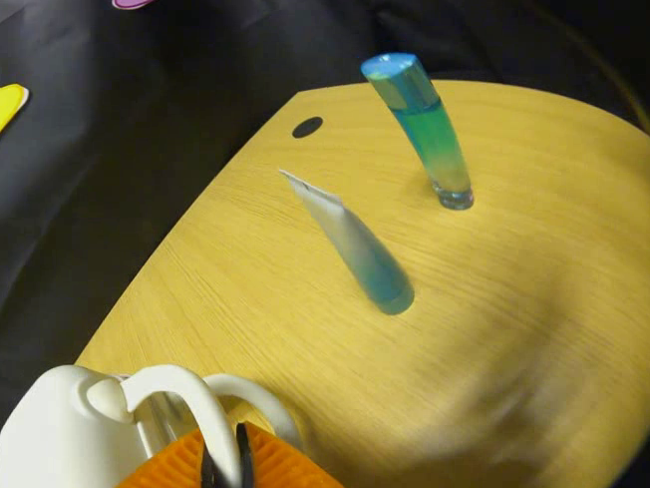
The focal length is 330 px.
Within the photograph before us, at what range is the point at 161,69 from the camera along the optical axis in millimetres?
326

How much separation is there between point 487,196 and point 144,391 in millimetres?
241

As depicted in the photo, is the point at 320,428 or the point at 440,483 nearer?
the point at 440,483

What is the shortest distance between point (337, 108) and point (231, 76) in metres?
0.171

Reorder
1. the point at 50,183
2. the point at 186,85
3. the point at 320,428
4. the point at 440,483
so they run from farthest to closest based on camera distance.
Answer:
the point at 186,85, the point at 50,183, the point at 320,428, the point at 440,483

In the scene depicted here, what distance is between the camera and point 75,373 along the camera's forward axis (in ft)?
0.360

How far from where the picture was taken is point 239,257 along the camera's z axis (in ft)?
0.937

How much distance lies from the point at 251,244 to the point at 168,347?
0.454 ft

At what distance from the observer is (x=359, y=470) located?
4.85 inches

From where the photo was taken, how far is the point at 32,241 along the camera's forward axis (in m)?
0.271

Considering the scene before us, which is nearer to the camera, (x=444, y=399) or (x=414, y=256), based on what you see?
(x=444, y=399)

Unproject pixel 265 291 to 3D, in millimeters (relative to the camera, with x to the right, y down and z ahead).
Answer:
(-46, 42, 241)

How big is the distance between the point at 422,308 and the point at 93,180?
15.31 inches

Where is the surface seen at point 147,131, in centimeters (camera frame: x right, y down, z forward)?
(-21.5, -17.9, 34.3)

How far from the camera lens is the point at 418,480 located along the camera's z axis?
0.354 ft

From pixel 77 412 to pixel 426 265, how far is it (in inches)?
8.26

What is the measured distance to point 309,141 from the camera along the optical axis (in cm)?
35.5

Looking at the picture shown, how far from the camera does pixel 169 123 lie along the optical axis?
0.361 m

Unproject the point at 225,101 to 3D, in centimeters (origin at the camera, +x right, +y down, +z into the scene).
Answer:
(-12.5, -24.3, 40.8)

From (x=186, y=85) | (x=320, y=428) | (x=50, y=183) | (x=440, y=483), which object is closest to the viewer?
(x=440, y=483)

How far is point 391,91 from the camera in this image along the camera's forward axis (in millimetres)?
140

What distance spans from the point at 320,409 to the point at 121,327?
1.022ft

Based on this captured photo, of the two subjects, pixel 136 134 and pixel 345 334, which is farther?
pixel 136 134
